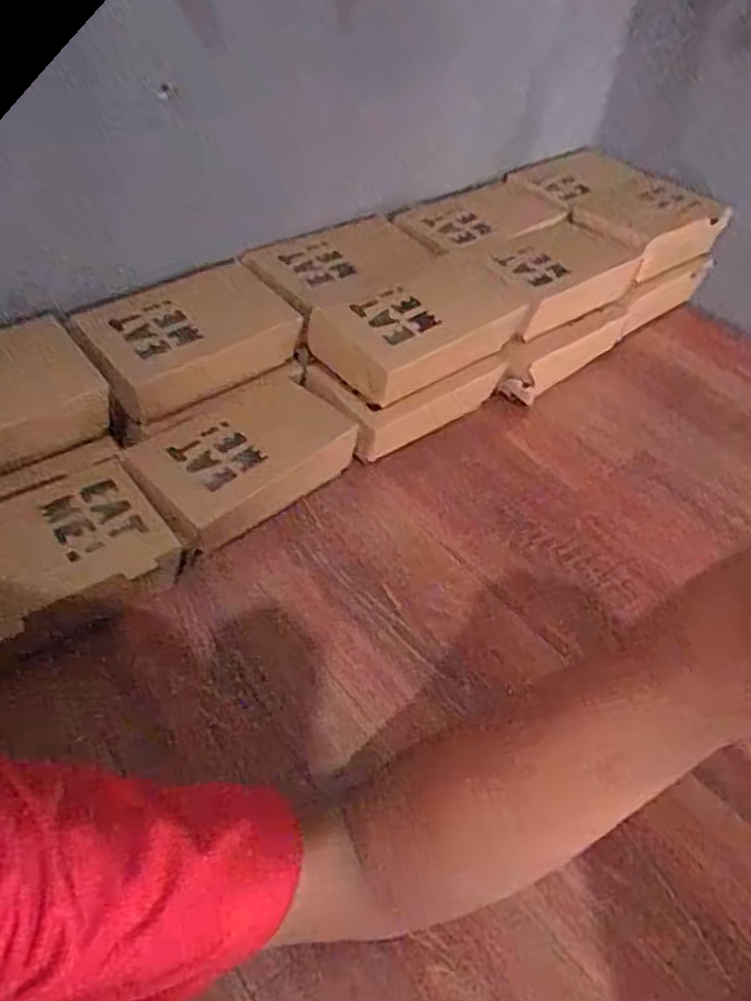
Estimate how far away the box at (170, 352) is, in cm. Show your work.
Edges: (109, 391), (297, 312)
Physical size ≈ 16.1 cm
Size in pixels = √((297 - 109)² + (391 - 312)²) = 204 px
Focal length ≈ 720 px
Depth = focal length · physical size / size in pixels = 720 · 16.1 / 204 = 56.8 cm
